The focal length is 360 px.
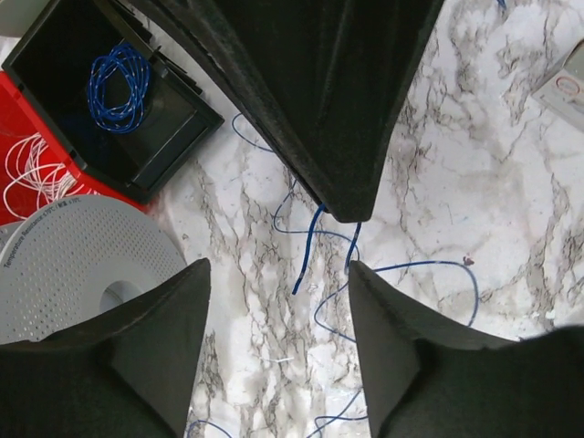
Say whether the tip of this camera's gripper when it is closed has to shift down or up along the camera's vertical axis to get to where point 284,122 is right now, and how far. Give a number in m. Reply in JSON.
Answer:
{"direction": "up", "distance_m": 0.044}

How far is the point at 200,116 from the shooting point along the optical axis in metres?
0.33

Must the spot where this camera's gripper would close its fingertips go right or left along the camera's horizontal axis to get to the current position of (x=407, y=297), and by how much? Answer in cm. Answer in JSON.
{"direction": "right", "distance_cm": 3.8}

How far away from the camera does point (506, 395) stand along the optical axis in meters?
0.04

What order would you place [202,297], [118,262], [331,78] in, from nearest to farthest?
[331,78], [202,297], [118,262]

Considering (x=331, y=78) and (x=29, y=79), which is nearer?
(x=331, y=78)

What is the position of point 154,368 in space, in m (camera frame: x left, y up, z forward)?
(0.035, -0.036, 0.088)

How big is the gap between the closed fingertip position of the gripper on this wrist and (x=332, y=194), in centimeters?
5.4

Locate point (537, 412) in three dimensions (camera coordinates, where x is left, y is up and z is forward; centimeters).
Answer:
(-2.7, -2.1, 3.9)

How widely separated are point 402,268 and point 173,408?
10.21 inches

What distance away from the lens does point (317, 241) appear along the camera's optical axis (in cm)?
34.4

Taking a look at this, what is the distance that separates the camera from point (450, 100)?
31.2cm

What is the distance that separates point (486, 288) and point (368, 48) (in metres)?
0.28

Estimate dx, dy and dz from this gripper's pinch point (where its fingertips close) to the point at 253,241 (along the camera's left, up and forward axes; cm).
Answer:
(3.5, 0.1, 21.2)

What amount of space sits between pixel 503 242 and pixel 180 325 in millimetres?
290

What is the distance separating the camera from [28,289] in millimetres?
213

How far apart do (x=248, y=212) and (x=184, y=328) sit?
25.4cm

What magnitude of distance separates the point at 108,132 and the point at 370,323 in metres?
0.39

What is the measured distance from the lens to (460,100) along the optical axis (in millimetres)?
310

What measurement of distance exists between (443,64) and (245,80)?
0.29 metres

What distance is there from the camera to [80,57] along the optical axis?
1.230 ft

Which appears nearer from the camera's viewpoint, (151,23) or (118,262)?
(118,262)

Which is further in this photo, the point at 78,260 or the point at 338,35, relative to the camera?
the point at 78,260

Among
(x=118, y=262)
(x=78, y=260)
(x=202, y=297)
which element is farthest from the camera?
(x=118, y=262)

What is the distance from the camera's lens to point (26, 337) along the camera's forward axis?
0.20 meters

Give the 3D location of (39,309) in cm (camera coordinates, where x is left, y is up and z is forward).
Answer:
(15.6, -5.3, 21.6)

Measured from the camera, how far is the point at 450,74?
31.2cm
